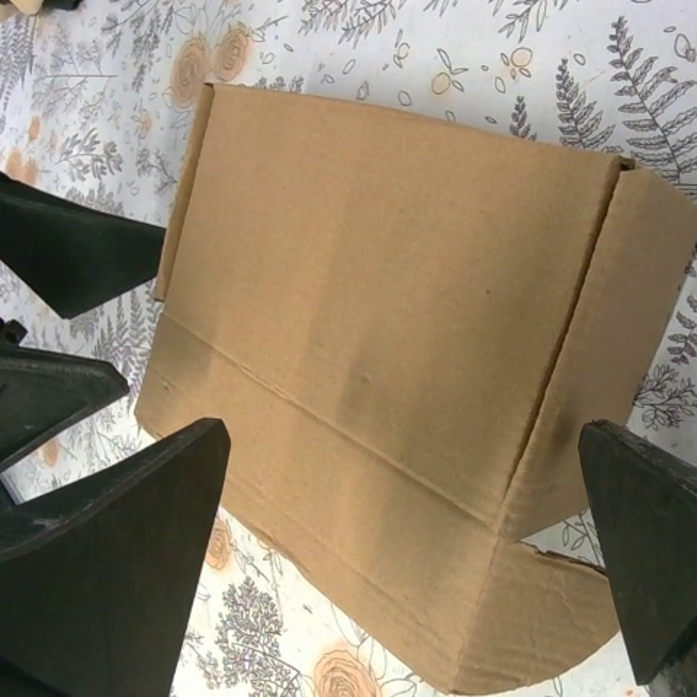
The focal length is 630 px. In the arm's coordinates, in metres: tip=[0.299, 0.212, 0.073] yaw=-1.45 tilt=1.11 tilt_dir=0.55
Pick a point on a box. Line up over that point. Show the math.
Box: at (420, 279)
Going straight down, the gripper lands at: (445, 430)
Offset right in the image ≈ -0.007 m
Offset up in the image ≈ 0.040 m
Image right, in the arm's axes = (cos(yaw), sin(yaw)) = (cos(-1.45), sin(-1.45)) = (0.121, -0.993)
Image up, in the arm's axes = (-sin(yaw), cos(yaw)) = (0.993, 0.121)
Move = offset right · image right + offset up · image up = -0.007 · (0.121, -0.993) + 0.040 · (0.993, 0.121) = (0.039, 0.012) m
Goal = tip + move = (0.299, 0.212) + (0.039, 0.012) = (0.338, 0.224) m
Distance to move = √(0.039² + 0.012²) = 0.041 m
Lined up before the move (within 0.02 m)? 0.041 ≥ 0.02, so no
